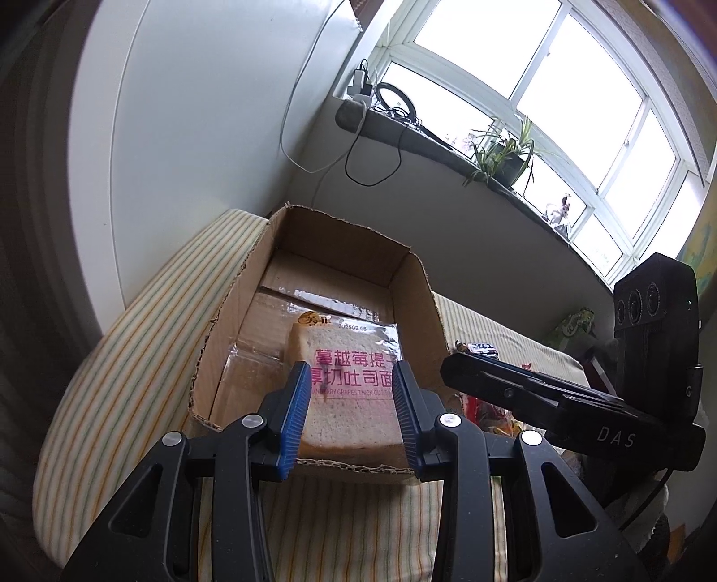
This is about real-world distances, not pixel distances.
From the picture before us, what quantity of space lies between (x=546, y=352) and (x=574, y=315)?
60.9 cm

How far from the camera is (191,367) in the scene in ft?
0.589

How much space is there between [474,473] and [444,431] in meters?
0.020

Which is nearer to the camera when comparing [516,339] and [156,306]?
[156,306]

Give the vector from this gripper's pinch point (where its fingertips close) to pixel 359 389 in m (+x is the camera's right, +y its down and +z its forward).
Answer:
(0.004, 0.027, 0.048)

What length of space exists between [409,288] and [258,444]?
26.5 cm

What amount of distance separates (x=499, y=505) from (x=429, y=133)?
4.467 feet

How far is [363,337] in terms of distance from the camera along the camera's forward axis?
0.211 meters

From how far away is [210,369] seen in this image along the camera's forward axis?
14.7cm

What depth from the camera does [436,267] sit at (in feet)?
2.696

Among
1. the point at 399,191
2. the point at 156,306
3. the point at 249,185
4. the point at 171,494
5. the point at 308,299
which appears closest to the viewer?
the point at 171,494

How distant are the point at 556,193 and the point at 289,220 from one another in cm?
178.0

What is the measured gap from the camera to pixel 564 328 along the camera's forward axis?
87.0 cm

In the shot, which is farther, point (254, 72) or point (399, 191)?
point (399, 191)

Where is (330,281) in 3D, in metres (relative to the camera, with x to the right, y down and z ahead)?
(-0.027, -0.019, 0.321)

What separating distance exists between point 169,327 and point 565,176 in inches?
76.64

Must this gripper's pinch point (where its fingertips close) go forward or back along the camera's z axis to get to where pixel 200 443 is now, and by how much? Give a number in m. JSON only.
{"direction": "back", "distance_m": 0.062}

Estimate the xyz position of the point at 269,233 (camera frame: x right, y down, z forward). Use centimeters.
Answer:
(-8.3, -6.3, 26.1)

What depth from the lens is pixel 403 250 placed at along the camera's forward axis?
0.332 m

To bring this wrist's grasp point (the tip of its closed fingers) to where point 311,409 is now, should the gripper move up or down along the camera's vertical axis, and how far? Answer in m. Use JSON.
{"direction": "down", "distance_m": 0.035}

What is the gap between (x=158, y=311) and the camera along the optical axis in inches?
7.80

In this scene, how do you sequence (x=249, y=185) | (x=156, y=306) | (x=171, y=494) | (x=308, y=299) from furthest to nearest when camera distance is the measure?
(x=249, y=185) > (x=308, y=299) > (x=156, y=306) > (x=171, y=494)

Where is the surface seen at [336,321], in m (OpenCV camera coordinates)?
(-0.013, 0.019, 0.215)

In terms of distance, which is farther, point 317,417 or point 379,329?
point 379,329

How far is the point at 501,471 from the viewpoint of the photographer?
61 mm

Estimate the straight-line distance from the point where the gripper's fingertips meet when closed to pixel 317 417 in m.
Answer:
0.052

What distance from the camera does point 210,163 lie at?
0.248 meters
